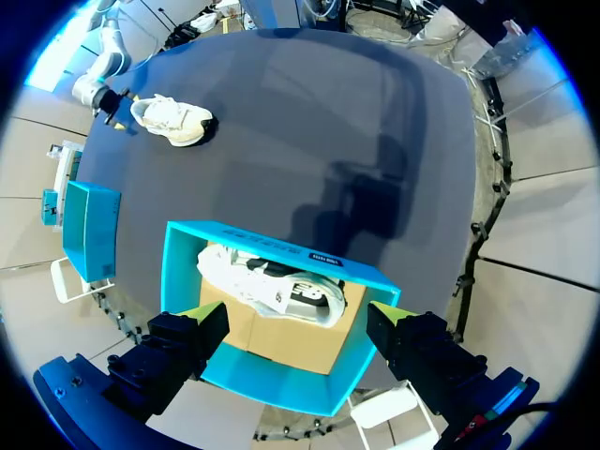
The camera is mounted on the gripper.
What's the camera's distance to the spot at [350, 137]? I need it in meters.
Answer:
That's 0.376 meters.
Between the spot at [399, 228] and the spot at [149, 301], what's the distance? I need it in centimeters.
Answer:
Around 70.5 centimeters, point to point.
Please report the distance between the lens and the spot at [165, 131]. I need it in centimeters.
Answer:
It's 36.5 centimeters away.
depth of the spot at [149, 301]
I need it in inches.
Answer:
Somewhere near 17.8 inches.
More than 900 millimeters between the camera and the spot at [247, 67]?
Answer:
nope
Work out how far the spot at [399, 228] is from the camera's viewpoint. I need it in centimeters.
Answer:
Its depth is about 37.1 centimeters.
